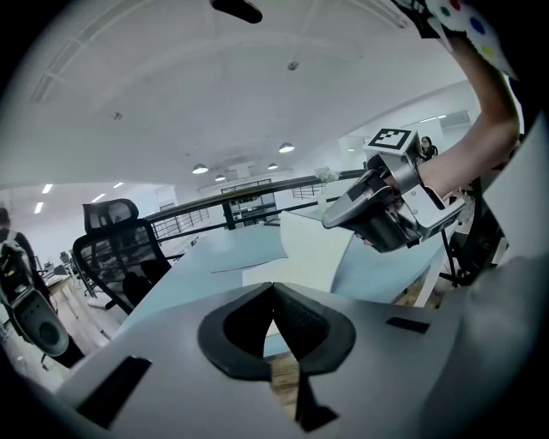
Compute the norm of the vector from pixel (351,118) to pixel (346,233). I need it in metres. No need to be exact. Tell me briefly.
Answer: ~3.9 metres
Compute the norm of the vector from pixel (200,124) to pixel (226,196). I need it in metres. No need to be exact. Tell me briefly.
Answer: ~3.4 metres
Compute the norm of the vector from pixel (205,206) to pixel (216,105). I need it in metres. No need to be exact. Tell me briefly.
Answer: ~3.0 metres
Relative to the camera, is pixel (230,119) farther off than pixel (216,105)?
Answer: yes
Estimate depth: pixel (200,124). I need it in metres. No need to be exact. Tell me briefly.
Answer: Close to 2.8 metres.
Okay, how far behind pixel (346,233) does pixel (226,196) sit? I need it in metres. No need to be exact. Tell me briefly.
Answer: About 0.7 metres further away.
